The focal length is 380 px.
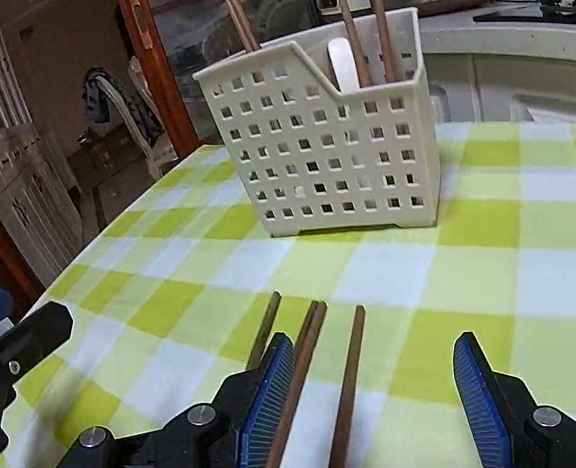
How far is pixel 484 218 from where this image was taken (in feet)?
0.81

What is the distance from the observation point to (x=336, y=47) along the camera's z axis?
26.2 cm

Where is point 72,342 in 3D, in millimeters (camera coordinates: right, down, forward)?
(-212, 97, 315)

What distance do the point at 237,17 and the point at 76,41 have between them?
5.62 meters

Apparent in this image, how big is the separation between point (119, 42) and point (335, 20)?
16.701ft

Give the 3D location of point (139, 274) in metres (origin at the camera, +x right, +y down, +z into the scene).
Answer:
(-0.152, 0.038, 0.366)

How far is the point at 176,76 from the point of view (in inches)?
45.18

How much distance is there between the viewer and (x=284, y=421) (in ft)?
0.58

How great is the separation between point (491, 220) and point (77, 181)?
16.831 feet

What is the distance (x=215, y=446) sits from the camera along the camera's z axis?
0.244 feet

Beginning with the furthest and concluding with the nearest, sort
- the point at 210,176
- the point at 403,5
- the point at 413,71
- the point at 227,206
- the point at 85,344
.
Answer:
the point at 403,5
the point at 210,176
the point at 227,206
the point at 85,344
the point at 413,71

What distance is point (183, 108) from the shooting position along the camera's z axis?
1.17m

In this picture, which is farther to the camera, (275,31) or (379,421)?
(275,31)

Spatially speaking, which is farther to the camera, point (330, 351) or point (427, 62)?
point (427, 62)

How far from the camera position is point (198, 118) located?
4.053 ft

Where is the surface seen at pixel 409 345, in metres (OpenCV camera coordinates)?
(0.062, 0.059, 0.186)

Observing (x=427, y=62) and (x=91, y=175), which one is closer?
(x=427, y=62)

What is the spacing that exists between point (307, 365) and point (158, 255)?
23.6 centimetres

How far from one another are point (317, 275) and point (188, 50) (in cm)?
114.5

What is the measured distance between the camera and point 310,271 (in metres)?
0.27

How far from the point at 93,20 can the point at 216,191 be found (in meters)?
5.67

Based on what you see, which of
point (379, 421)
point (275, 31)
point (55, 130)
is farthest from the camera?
point (55, 130)

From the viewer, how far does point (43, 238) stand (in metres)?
1.67
